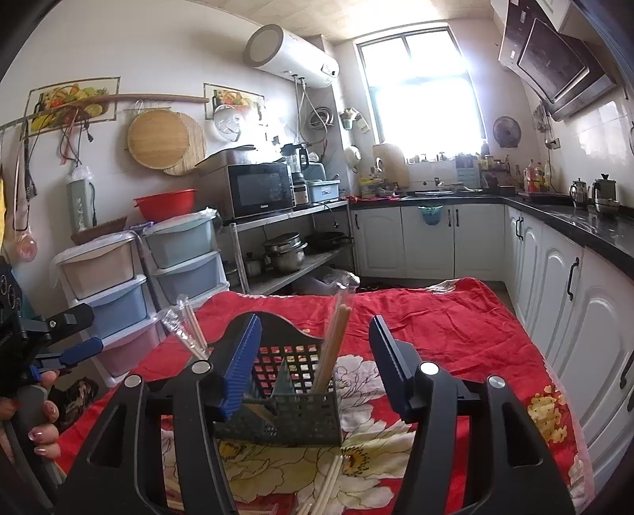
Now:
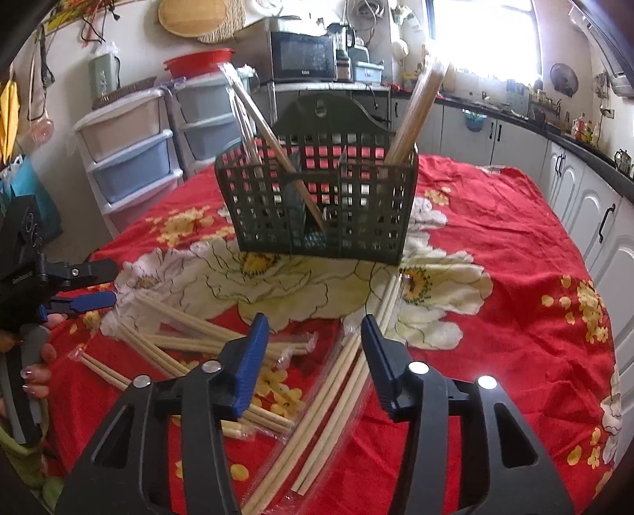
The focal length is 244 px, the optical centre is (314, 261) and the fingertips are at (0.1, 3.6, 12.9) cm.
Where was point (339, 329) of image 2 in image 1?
[293, 501]
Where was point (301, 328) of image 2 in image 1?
[265, 500]
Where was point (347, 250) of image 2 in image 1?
[297, 439]
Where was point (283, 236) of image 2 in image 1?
[245, 430]
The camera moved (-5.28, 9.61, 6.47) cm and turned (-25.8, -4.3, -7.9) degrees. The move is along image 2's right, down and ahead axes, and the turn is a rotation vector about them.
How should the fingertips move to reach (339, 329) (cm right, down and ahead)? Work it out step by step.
Same point in image 1: (293, 501)
Lens distortion: too large to triangulate
Estimated depth: about 18.2 cm
Right of the camera: about 1.9 cm
Down from the camera: about 5.3 cm
From the fingertips = (right, down, depth) - fingertips = (1.9, 5.3, 18.2) - (0.1, 3.6, 12.9) = (1.8, 1.7, 5.3) cm
Between the fingers? no
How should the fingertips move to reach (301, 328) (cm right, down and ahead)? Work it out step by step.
Same point in image 1: (265, 500)
Lens distortion: too large to triangulate
Estimated depth: about 18.5 cm
Right of the camera: about -1.1 cm
Down from the camera: about 5.2 cm
From the fingertips = (right, down, depth) - fingertips = (-1.1, 5.2, 18.5) - (0.1, 3.6, 12.9) = (-1.2, 1.6, 5.6) cm
Between the fingers? no
